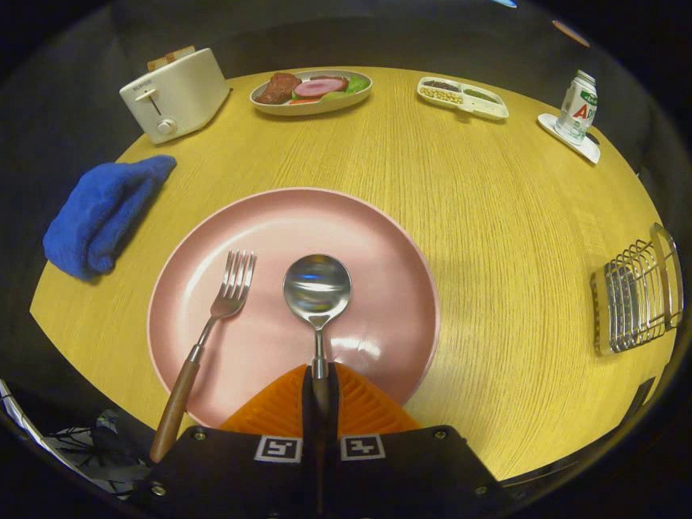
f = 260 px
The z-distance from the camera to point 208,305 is 0.181 meters.
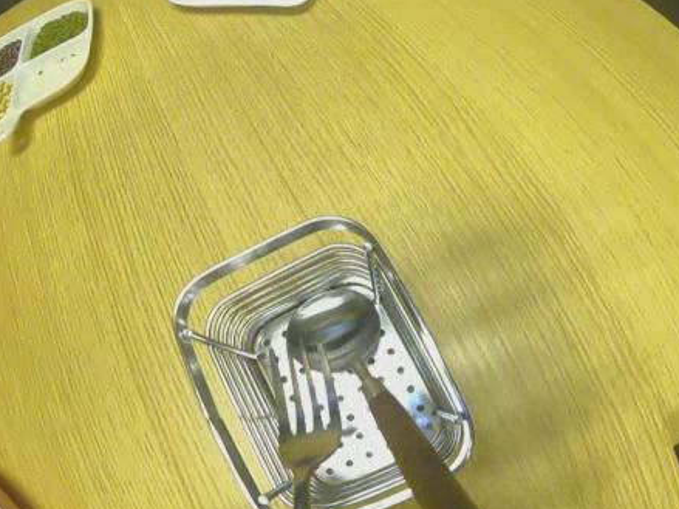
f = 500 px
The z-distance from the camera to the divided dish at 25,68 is 0.373 meters.
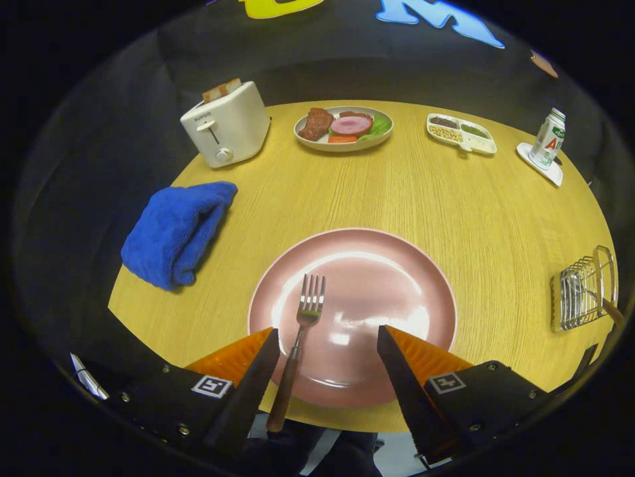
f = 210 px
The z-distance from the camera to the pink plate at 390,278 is 0.215 meters.
